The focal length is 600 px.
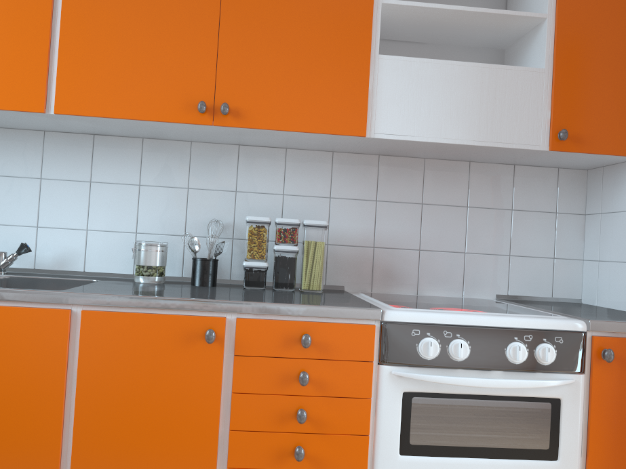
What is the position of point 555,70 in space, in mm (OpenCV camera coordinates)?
(844, -574, 2122)

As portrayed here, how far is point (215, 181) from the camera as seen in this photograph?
92.3 inches

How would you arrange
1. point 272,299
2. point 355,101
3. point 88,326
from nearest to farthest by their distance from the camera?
point 88,326
point 272,299
point 355,101

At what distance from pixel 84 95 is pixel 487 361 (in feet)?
4.95

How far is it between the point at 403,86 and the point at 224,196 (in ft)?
2.61

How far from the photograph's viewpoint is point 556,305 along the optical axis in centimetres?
229

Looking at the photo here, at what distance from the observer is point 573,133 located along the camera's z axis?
213cm

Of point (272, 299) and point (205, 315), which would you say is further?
point (272, 299)

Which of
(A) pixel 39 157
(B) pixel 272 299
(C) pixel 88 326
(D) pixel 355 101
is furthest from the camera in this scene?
(A) pixel 39 157

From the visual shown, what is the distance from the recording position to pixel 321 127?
2030mm

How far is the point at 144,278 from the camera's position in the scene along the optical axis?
6.89 feet

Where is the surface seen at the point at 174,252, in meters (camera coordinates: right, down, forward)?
(-0.54, 0.07, 2.32)

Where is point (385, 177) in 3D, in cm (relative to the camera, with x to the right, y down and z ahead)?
(29, -23, 242)

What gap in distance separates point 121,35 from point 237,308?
3.29 feet

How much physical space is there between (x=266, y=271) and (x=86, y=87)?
873 millimetres

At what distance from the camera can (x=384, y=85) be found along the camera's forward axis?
6.79 ft

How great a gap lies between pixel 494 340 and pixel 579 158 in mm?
904

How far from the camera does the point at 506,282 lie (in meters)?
2.47

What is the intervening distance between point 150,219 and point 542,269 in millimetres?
1591

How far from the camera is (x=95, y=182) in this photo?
2.30m

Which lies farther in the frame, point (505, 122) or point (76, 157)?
point (76, 157)

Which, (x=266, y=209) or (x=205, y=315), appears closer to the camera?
(x=205, y=315)

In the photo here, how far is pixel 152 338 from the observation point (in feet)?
5.43
